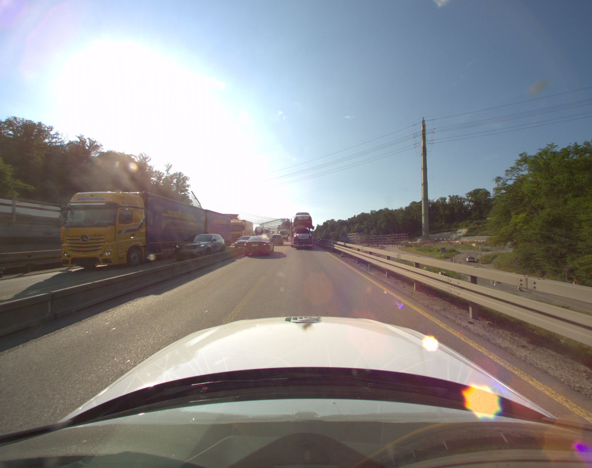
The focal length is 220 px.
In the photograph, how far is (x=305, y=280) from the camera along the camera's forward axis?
7444 mm

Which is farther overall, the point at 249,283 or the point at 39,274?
the point at 39,274

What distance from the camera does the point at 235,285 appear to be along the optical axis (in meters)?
6.65

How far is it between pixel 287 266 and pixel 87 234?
365 inches

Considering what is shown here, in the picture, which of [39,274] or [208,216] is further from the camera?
[208,216]

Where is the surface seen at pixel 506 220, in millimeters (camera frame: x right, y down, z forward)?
(52556, -3086, 56323)

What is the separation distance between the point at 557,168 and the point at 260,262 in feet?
170

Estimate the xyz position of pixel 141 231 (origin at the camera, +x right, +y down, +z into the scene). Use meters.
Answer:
(-8.67, -0.09, 12.09)

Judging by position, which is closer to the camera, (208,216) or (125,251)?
(125,251)

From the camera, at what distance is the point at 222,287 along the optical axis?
6.51 metres

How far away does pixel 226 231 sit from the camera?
2660cm

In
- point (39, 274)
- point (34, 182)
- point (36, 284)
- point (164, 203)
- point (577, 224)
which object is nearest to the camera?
point (36, 284)

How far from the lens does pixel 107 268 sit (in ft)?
36.5

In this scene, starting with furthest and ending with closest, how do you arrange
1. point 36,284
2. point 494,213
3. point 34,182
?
point 34,182, point 494,213, point 36,284

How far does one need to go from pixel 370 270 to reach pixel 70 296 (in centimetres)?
922

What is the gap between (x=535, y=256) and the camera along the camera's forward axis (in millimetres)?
38165

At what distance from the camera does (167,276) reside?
776 cm

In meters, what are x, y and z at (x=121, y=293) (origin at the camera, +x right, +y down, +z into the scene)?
(-4.61, 1.53, 5.71)

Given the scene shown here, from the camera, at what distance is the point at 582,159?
3906cm

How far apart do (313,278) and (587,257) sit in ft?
132

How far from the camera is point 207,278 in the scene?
7.84m

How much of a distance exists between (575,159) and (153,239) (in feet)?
219

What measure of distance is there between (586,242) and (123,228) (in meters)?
47.0
